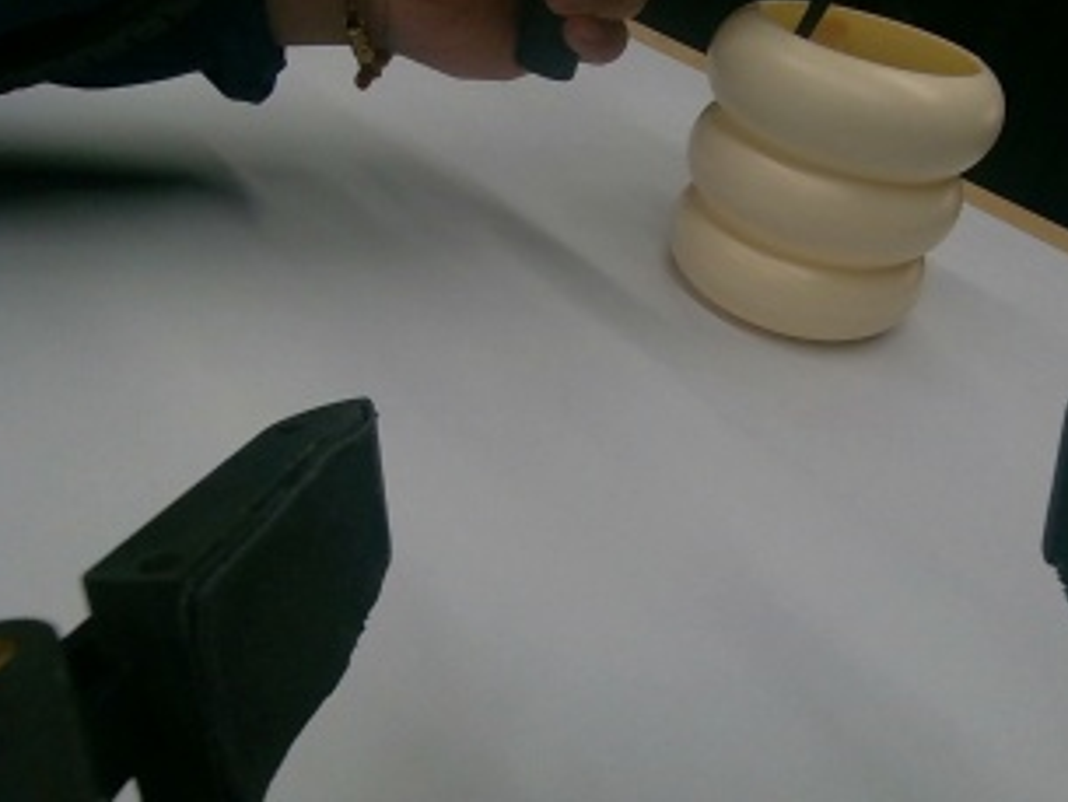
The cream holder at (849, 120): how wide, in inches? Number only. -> 4
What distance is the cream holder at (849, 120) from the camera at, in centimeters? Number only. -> 23
